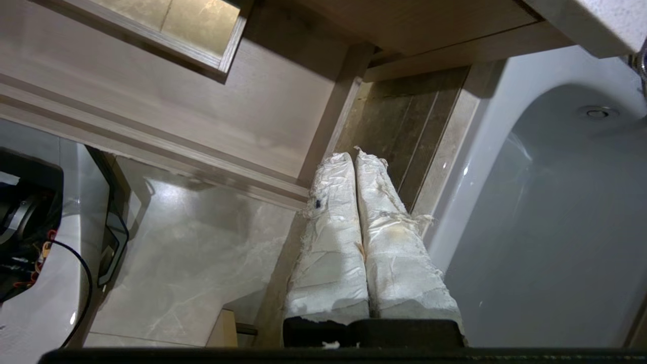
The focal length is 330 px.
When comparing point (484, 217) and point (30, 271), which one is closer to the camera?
point (30, 271)

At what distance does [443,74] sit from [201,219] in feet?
2.433

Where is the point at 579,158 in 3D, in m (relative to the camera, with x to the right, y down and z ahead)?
(0.676, -0.060, 0.855)

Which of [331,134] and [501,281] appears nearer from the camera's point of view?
[331,134]

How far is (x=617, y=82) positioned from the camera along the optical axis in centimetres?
60.0

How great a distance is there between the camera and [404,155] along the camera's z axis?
61.6cm

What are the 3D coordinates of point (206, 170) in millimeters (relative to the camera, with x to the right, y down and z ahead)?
(-199, -20, 544)

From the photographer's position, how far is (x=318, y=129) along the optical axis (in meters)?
0.733

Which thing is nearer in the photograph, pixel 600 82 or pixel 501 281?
pixel 600 82

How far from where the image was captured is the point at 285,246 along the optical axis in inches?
40.33

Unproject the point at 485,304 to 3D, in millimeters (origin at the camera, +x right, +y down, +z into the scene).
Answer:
(492, 377, 990)

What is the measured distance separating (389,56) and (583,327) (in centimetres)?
83.9

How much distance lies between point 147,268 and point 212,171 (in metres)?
0.557

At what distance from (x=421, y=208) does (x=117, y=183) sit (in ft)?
2.272

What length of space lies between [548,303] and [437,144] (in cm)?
67.6

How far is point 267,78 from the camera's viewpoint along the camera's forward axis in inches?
26.89

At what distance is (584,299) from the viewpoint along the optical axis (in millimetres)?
828

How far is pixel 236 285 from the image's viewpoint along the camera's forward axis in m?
1.015

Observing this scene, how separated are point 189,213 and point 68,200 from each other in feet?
1.027

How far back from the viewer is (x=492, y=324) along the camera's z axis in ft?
3.204

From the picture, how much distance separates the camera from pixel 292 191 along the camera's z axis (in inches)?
24.34
